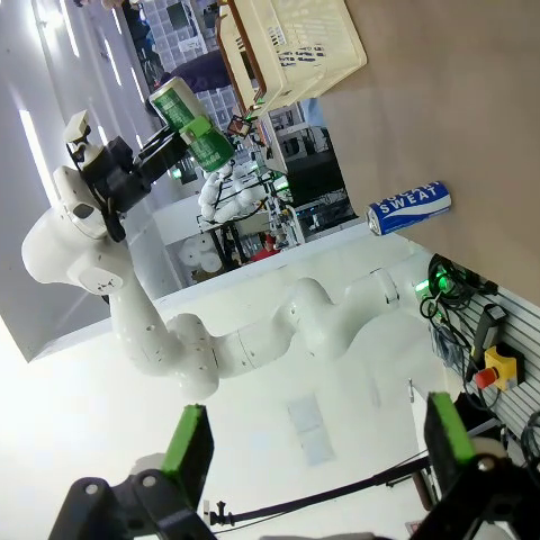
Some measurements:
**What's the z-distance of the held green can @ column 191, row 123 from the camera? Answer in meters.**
The depth is 0.486 m.

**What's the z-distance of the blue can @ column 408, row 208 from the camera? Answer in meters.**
The depth is 0.599 m.

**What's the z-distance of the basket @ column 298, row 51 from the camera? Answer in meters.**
The depth is 0.638 m.

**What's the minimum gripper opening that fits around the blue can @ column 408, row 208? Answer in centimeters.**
Probably around 5.3 cm.

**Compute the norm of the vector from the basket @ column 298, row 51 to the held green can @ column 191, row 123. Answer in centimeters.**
Around 29.0 cm, point to point.

